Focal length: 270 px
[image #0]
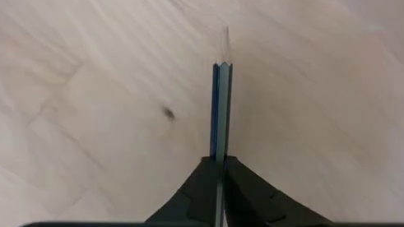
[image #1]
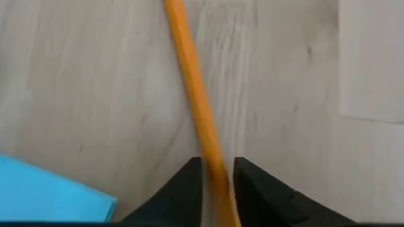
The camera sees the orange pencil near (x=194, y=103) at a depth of 4.4 inches.
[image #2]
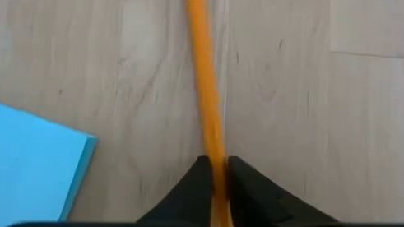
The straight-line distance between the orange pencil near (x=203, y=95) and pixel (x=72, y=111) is 2.0 inches.
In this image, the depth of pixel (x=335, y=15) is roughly 4.7 inches.
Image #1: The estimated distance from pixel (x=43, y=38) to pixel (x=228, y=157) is 3.6 inches.
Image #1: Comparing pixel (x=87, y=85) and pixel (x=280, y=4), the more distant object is pixel (x=280, y=4).
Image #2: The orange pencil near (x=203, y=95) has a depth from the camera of 4.1 inches.
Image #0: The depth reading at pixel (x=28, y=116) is 5.0 inches.
